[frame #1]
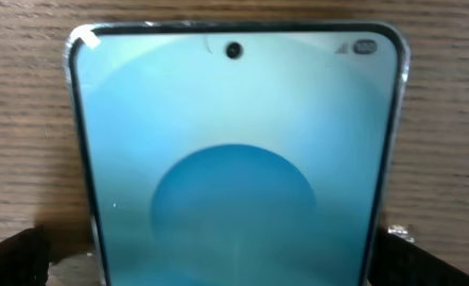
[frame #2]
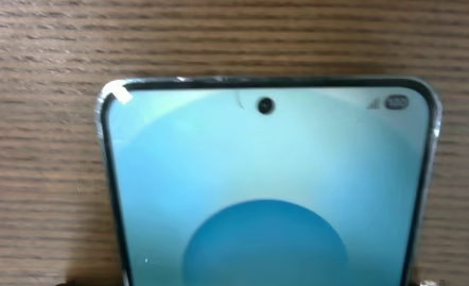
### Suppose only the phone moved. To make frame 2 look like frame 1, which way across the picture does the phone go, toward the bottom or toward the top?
toward the top

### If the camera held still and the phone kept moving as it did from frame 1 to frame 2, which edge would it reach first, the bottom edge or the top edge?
the bottom edge

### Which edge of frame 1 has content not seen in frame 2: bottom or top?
bottom

